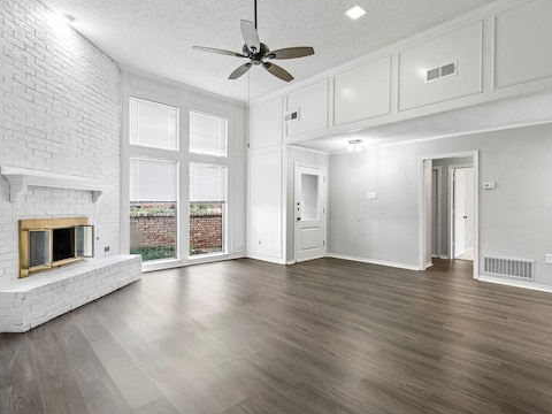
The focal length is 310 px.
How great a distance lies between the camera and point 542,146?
4.08 metres

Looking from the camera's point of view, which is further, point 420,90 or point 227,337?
point 420,90

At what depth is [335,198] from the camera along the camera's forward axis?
709 centimetres

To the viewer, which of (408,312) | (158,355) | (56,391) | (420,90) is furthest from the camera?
(420,90)

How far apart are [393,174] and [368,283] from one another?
2.45m

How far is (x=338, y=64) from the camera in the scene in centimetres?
506

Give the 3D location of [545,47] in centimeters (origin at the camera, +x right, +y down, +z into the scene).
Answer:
(286, -169, 299)

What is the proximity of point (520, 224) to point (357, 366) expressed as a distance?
3.81 m

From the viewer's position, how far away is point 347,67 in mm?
4986

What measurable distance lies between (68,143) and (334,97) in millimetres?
4051

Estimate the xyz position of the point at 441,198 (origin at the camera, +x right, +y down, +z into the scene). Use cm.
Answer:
(388, -20, 680)

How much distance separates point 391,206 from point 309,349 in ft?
13.7

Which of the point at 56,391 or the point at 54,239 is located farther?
the point at 54,239

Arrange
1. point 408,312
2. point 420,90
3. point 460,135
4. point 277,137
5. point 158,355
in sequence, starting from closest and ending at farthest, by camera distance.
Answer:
point 158,355
point 408,312
point 420,90
point 460,135
point 277,137

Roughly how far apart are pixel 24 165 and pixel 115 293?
1.93 meters

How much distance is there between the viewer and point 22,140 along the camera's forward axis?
3830 millimetres

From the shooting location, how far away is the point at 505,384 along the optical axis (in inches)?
76.2

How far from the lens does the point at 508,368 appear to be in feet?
6.99

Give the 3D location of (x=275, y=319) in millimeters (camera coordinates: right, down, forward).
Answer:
(12, 1214, 3310)

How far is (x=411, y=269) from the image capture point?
5.59 metres

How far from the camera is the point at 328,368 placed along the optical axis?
2.27m

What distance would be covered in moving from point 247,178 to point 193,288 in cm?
326

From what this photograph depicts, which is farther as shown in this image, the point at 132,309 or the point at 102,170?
the point at 102,170
